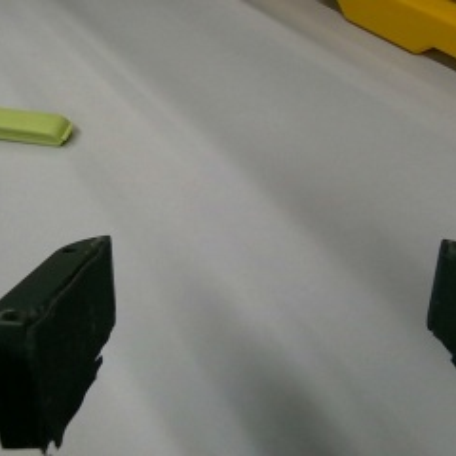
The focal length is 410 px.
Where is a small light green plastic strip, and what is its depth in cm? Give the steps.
Pixel: (4, 124)
Opposite edges: (15, 141), (19, 111)
Size in pixels = √((19 − 15)² + (141 − 111)²) = 30 px
True size ≈ 1.6 cm
Distance = focal length × true size ÷ size in pixels = 410 × 1.6 ÷ 30 = 21.9 cm
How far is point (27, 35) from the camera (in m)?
0.279
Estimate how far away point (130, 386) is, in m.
0.142
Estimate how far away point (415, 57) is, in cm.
21.4
